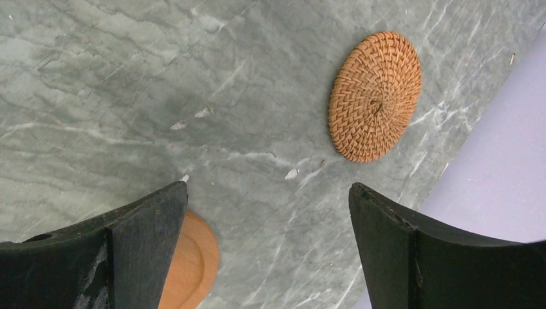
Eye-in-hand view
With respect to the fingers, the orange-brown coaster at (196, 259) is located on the left.
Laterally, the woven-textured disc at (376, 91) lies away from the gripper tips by 3.1 inches to the right.
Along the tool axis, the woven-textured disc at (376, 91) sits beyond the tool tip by 3.4 inches.
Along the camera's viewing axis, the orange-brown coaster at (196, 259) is 6.9 inches out.
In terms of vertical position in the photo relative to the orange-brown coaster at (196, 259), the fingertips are further up.
